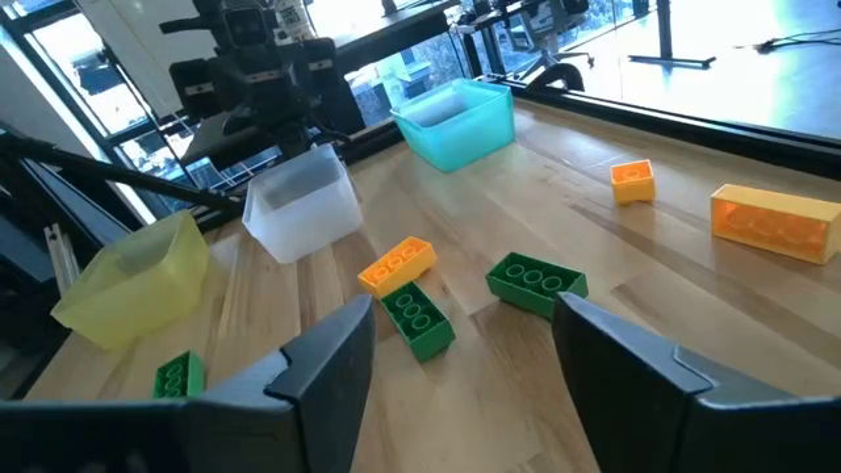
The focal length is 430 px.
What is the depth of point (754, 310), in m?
0.24
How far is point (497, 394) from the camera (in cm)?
25.5
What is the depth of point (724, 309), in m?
0.25
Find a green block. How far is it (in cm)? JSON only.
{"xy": [425, 327], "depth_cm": 29.5}
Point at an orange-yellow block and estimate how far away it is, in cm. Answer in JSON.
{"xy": [786, 224], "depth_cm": 25.4}
